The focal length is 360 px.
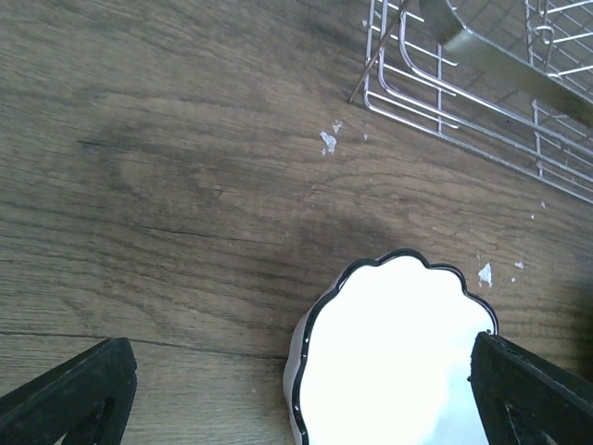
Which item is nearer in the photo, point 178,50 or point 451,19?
point 451,19

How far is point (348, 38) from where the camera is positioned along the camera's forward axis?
0.287 meters

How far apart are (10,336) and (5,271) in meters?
0.030

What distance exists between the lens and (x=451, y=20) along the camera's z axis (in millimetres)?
160

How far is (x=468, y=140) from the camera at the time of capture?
31.7 cm

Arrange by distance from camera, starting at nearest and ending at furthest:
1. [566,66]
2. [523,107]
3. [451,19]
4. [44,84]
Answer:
[451,19] < [44,84] < [523,107] < [566,66]

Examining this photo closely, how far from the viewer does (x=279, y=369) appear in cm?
20.5

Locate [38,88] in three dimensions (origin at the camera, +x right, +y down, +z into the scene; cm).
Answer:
(-13.8, -7.2, 18.9)

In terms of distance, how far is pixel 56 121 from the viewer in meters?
0.189

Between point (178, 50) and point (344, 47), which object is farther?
point (344, 47)

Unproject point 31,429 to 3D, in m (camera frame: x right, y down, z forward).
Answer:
(-0.045, 0.034, 0.060)

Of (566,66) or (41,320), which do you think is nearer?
(41,320)

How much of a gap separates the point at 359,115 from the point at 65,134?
192 mm

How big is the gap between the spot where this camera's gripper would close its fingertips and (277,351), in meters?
0.119

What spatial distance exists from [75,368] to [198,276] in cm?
12.7

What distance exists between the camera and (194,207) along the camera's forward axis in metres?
0.208

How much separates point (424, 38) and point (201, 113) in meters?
0.225

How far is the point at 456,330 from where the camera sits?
0.215m

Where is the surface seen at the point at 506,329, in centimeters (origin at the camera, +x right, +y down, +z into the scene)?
(16.2, 8.2, 28.2)

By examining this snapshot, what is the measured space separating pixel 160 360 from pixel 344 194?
0.151 metres

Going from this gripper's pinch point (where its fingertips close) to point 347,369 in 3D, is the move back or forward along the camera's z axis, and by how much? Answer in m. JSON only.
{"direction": "forward", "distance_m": 0.086}

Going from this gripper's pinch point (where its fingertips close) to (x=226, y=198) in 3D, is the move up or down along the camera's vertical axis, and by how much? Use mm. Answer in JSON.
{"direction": "up", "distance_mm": 51}

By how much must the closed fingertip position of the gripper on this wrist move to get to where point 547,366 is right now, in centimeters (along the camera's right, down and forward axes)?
(4.8, -0.7, -2.4)

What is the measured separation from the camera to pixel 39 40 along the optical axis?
0.194m

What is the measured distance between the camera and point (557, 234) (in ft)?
1.103

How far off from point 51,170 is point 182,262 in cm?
8.1

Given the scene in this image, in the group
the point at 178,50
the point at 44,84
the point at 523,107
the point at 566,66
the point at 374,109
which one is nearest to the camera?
the point at 44,84
